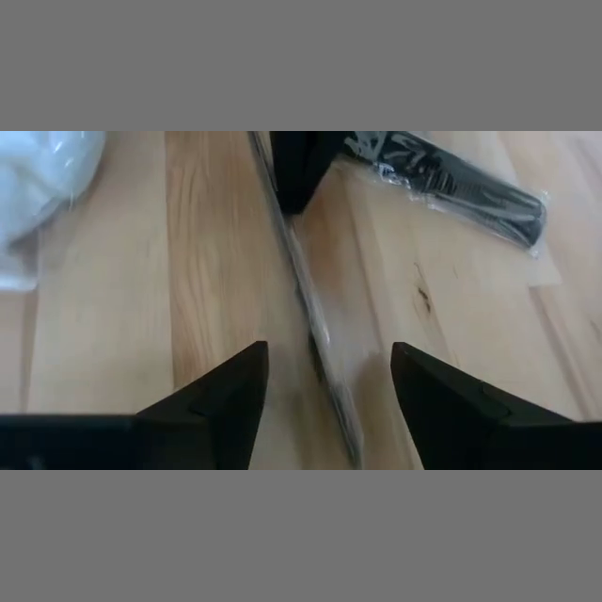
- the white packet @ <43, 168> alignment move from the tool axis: Left: 0.098 m, up: 0.062 m.
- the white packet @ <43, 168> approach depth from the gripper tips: 0.016 m.
